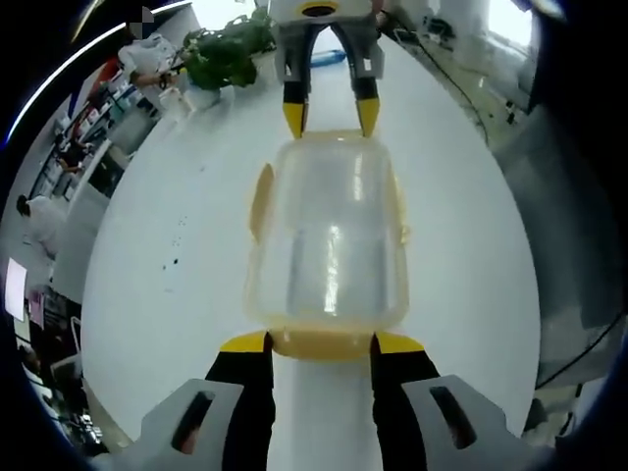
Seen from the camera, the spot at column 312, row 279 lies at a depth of 20.1 cm.
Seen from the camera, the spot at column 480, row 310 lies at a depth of 19.2 cm.
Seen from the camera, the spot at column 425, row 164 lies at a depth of 29.4 cm.
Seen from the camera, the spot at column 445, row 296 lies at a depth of 21.1 cm.
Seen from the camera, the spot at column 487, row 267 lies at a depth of 21.1 cm.
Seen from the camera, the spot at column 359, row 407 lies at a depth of 17.4 cm.
